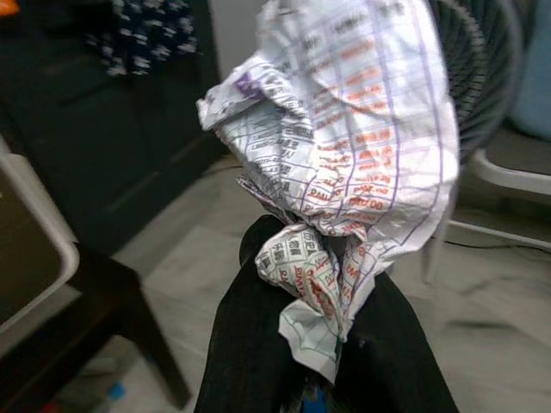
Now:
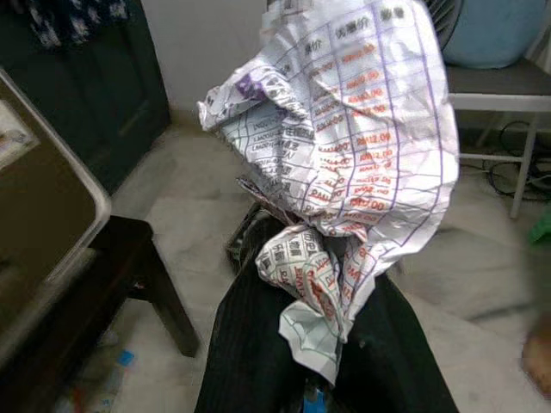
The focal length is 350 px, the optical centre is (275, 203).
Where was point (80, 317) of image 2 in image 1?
[29, 368]
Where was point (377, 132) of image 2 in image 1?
moved
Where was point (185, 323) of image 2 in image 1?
[173, 373]
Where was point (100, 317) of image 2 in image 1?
[52, 371]
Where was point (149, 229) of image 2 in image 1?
[132, 281]
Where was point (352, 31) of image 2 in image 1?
moved
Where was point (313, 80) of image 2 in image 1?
moved
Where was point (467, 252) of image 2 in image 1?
[520, 361]
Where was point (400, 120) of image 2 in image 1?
moved
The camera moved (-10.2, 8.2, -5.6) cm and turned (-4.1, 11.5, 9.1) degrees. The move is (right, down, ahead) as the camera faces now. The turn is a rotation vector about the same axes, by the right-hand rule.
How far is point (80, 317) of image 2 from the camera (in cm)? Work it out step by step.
Same point in image 1: (29, 368)
Lens distortion: small
Corrected for the turn = (29, 368) rotated by (4.1, -11.5, -9.1) degrees = (-47, 411)
Disparity in x = -47 − 80 = -127 px
Pixels from centre = -47 − 275 = -322 px
Depth = (focal length × move right − pixels from centre × move ahead) / disparity = (350 × (-10.2) − (-322) × (-5.6)) / (-127) = (-3570 − 1803.2) / (-127) = -5373.2 / (-127) = 42.3 cm
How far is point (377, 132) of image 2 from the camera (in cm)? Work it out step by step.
Same point in image 1: it moved, so can't triangulate
Depth ≈ 6.4 cm
